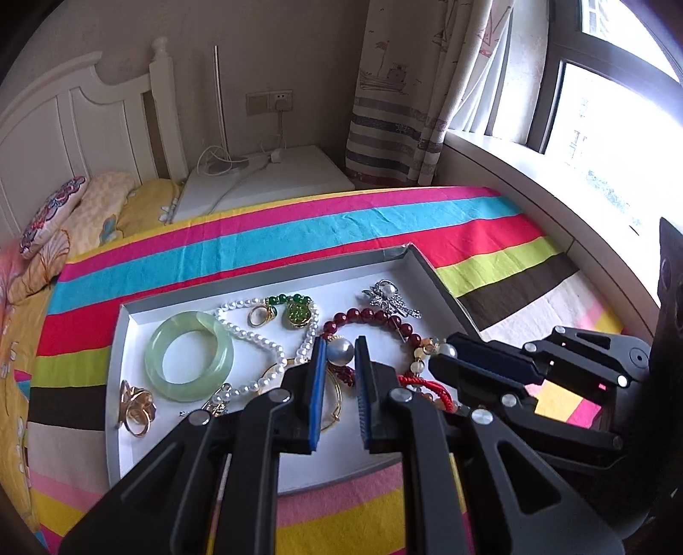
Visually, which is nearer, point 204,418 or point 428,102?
point 204,418

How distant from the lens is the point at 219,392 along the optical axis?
16.3cm

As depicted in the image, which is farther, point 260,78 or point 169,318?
point 260,78

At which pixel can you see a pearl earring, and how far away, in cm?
[340,350], 12.3 cm

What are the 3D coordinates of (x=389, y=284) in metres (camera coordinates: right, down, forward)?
(0.043, 0.004, 0.227)

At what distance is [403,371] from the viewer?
0.191 metres

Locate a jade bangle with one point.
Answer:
(188, 355)

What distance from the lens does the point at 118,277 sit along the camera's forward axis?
0.796 ft

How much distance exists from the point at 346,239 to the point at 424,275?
106mm

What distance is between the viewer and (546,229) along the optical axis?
364 millimetres

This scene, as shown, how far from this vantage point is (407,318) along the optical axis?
0.226 meters

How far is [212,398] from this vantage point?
15.8 cm

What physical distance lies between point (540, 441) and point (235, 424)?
0.109 metres

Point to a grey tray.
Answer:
(111,366)

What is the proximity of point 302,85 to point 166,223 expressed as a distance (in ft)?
2.235

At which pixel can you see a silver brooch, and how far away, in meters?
[391, 297], 0.224 meters

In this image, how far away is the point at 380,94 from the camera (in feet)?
2.015

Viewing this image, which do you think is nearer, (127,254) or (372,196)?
(127,254)

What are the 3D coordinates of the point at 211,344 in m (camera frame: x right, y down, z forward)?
(-0.108, 0.053, 0.196)

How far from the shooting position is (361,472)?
11.8cm

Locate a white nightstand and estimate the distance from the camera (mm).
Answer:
[265,183], 709 mm

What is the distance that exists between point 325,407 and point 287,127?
999 mm
